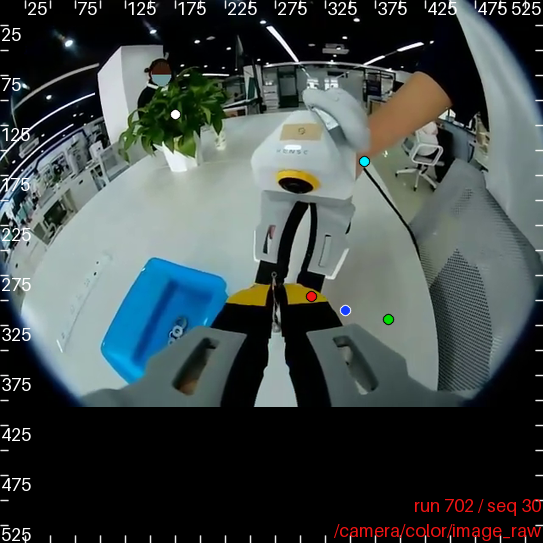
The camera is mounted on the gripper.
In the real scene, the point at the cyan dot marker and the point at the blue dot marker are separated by 172 mm, point to point.
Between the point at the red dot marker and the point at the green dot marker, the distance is 154 mm.
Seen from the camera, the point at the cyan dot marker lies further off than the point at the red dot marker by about 90 mm.
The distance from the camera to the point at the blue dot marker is 171 mm.
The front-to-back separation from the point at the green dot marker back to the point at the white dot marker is 217 mm.
